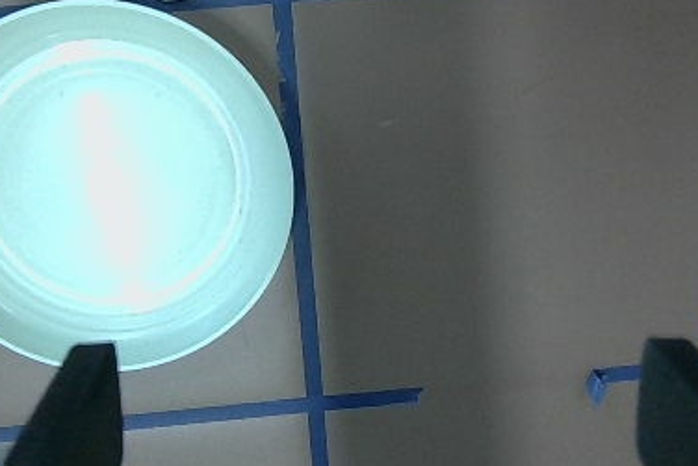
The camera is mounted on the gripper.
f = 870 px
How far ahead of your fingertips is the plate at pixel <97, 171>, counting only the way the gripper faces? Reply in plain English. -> 29.5 centimetres more.
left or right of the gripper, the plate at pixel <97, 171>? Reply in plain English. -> Confirmed: left.
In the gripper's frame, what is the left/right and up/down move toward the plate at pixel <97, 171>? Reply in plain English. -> You'd move 13.3 centimetres left and 3.2 centimetres down.
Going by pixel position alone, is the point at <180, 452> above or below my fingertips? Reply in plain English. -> In the frame, the point at <180, 452> is below the fingertips.
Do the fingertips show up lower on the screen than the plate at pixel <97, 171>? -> Yes.
